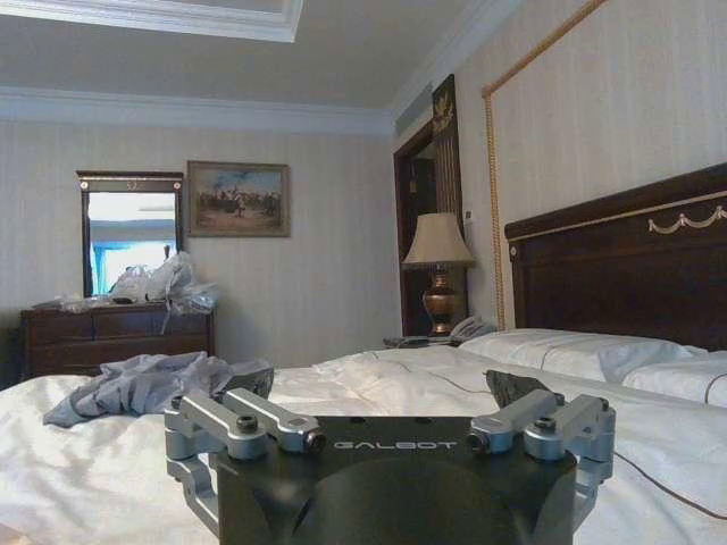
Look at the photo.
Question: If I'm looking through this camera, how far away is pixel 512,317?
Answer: 233.5 centimetres

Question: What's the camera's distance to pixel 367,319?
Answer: 387.1 centimetres

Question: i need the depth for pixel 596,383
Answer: 89.1 centimetres

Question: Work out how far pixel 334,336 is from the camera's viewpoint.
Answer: 379.0 centimetres

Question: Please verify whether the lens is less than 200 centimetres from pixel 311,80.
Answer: no

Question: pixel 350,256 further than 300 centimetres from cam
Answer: yes

